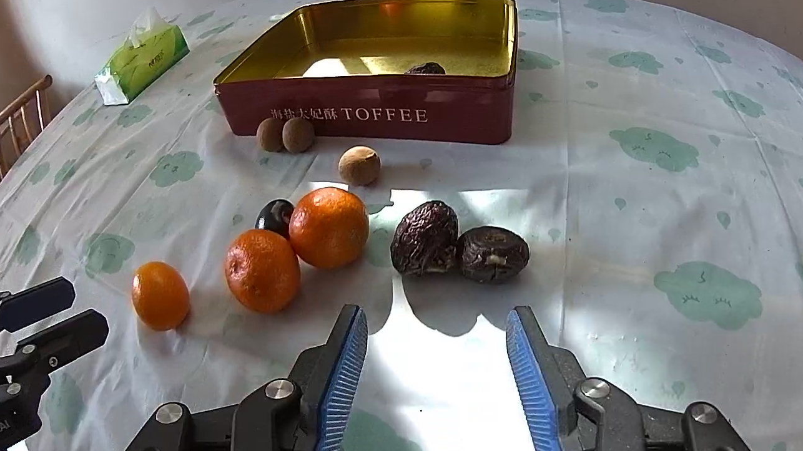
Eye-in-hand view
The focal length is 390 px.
<question>Relative to the green tissue pack, is steering to the left a move toward or away from it?</question>
<answer>toward</answer>
<question>To stretch a string straight from the camera to one object, which needs the shorter string, the green tissue pack or the dark wrinkled fruit seen at (x=425, y=239)?</question>
<answer>the dark wrinkled fruit</answer>
<question>Suppose the robot picks up the dark wrinkled fruit seen at (x=425, y=239), then the green tissue pack. Which way does its hand move between the picks, right or left?</question>
<answer>left</answer>
<question>If a background remover erased everything farther away than the nearer of the green tissue pack and the dark wrinkled fruit seen at (x=425, y=239), would the green tissue pack survive?</question>
<answer>no</answer>
